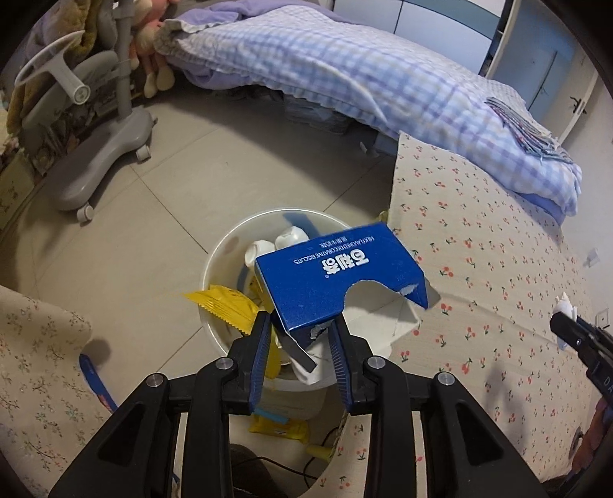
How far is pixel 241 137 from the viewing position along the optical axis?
78.1 centimetres

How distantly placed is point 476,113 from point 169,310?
82.3 cm

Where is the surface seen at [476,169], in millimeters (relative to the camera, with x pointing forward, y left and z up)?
(339, -341, 172)

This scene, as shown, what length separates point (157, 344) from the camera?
44.0 cm

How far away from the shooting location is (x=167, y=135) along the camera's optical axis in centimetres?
77.5

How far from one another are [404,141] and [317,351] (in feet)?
1.286

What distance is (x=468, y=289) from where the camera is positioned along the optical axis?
0.719 ft

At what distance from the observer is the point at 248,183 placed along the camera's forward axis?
674mm

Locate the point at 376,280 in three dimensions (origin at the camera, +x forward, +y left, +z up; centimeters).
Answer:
(11.3, -3.8, -1.1)

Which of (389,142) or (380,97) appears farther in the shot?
(389,142)

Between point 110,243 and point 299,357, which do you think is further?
point 110,243

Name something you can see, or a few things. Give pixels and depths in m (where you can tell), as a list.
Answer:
- yellow packet (280, 427)
- blue biscuit box (341, 284): 0.113 m
- tiled floor (153, 238): 0.559 m
- dark cable (305, 467)

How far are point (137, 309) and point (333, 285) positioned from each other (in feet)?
1.827

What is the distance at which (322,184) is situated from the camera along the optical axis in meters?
0.701

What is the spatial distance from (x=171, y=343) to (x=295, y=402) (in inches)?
12.20

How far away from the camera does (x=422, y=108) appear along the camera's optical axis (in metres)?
0.384

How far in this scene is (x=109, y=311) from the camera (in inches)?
17.75

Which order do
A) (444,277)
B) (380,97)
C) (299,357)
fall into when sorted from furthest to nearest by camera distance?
(380,97)
(444,277)
(299,357)
